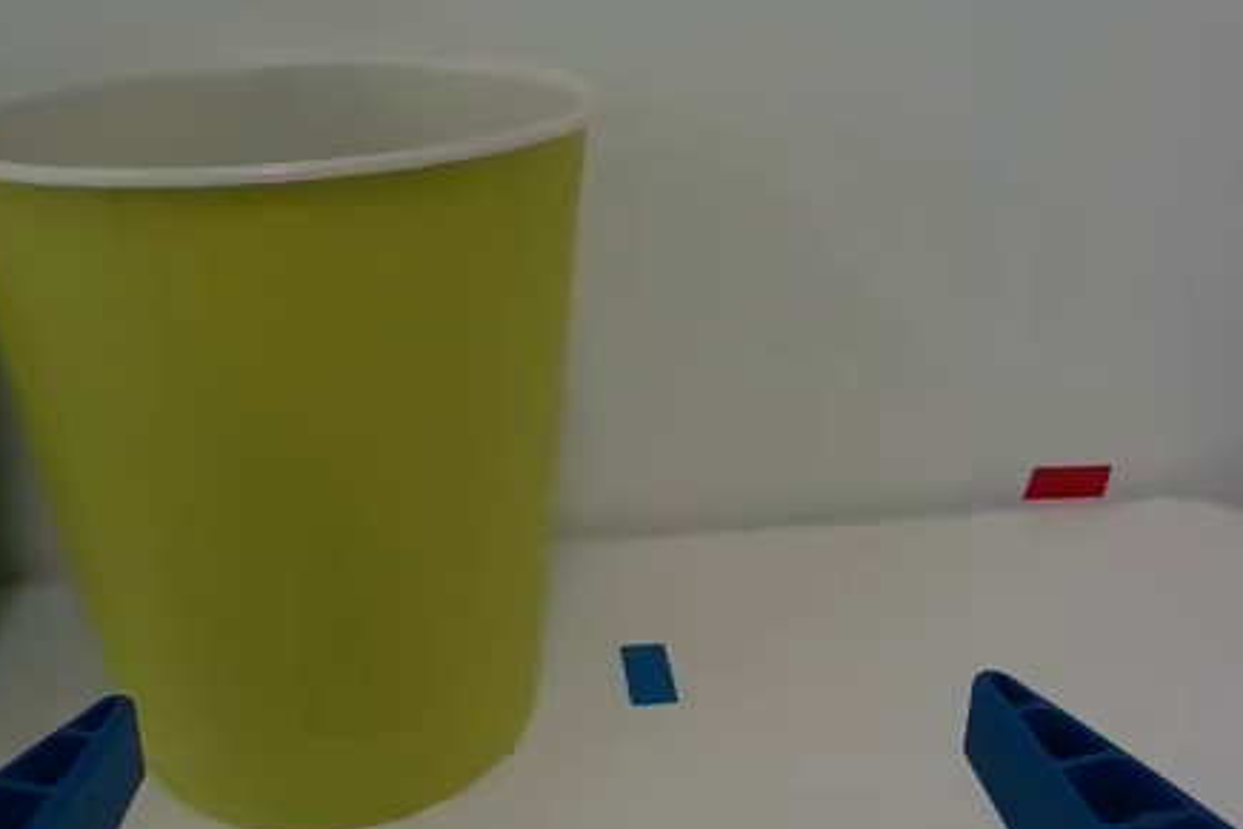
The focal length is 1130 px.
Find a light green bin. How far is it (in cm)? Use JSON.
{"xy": [304, 444], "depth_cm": 31.0}
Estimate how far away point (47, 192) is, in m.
0.27
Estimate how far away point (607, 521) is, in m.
0.55
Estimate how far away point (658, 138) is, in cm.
46.4
